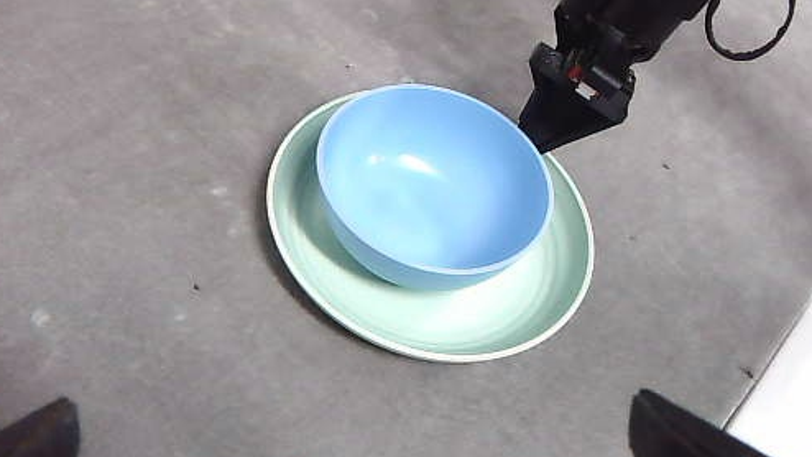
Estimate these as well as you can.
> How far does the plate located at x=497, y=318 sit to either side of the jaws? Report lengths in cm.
Maybe 8.1cm to the right.
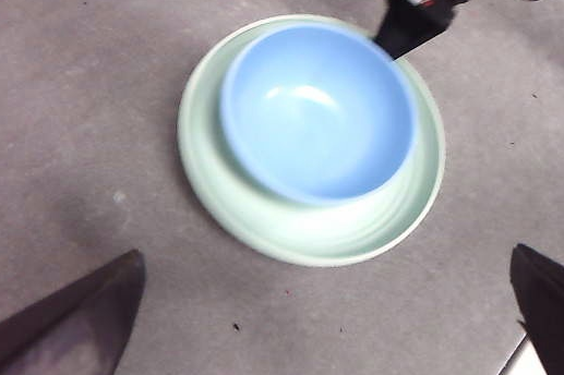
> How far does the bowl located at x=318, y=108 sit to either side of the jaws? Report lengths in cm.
Maybe 1.1cm to the left.
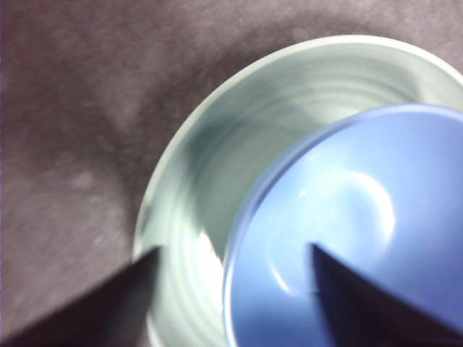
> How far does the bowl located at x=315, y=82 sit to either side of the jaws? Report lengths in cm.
Maybe 3.6cm to the right.
